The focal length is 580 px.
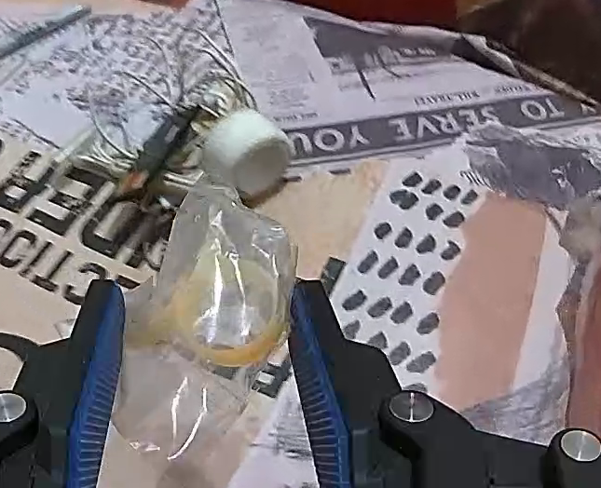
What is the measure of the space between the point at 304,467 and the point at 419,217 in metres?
0.128

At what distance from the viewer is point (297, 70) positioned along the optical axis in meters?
0.337

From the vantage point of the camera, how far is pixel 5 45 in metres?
0.363

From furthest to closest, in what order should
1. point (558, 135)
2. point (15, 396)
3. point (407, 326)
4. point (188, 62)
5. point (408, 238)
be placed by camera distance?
point (188, 62) → point (558, 135) → point (408, 238) → point (407, 326) → point (15, 396)

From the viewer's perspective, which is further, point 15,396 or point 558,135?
point 558,135

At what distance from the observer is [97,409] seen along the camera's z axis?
0.283ft

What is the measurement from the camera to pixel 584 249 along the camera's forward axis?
25.8 cm

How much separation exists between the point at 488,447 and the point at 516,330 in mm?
166

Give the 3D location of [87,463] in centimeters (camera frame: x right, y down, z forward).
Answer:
(-2.9, 3.3, 7.5)

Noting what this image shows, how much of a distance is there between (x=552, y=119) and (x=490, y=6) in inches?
4.99

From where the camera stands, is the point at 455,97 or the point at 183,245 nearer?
the point at 183,245

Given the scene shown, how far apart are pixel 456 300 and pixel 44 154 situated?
0.764ft

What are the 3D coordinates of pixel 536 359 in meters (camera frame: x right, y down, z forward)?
(0.100, 0.050, 0.226)

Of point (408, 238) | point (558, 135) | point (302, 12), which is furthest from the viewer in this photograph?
point (302, 12)

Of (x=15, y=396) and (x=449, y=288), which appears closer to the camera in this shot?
(x=15, y=396)

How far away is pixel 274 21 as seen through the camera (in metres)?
0.369

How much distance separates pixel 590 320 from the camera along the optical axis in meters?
0.246

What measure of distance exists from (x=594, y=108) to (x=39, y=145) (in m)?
0.336

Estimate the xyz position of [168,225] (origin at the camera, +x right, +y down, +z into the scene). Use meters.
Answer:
(-0.063, -0.008, 0.271)

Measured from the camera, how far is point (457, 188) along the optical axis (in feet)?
0.920

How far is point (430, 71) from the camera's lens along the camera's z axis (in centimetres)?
33.4

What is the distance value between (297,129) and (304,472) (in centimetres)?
18.0

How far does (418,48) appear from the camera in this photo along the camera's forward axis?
349mm
